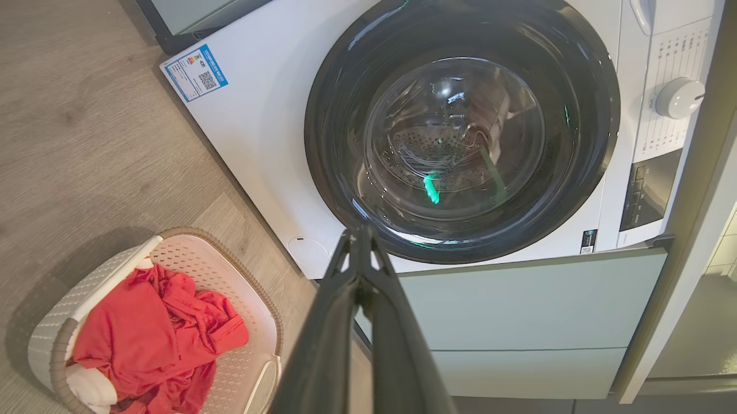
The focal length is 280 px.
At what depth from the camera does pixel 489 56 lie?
388 millimetres

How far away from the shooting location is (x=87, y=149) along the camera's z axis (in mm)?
408

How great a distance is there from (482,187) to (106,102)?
2.170ft

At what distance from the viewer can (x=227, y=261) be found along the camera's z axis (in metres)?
0.44

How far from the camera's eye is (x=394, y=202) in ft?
1.84

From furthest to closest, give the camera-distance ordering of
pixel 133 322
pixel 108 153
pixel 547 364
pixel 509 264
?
pixel 547 364
pixel 509 264
pixel 108 153
pixel 133 322

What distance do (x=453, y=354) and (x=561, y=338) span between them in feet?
1.16

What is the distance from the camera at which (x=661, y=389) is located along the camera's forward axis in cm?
101.1

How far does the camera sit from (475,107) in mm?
452

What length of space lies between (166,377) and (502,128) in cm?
64.3

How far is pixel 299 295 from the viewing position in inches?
32.15

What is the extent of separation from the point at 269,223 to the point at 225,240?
116 millimetres

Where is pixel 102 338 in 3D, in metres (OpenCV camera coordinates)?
(-0.325, 0.171, 0.328)

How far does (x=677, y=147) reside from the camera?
47.0 cm

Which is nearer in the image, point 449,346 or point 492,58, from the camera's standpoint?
point 492,58

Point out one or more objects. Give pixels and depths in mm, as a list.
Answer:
- white perforated laundry basket (230,269): 445 mm
- white front-loading washing machine (258,126): 531 mm

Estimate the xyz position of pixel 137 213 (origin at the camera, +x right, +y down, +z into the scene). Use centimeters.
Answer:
(-38.1, 2.3, 45.7)

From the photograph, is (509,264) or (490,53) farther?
(509,264)
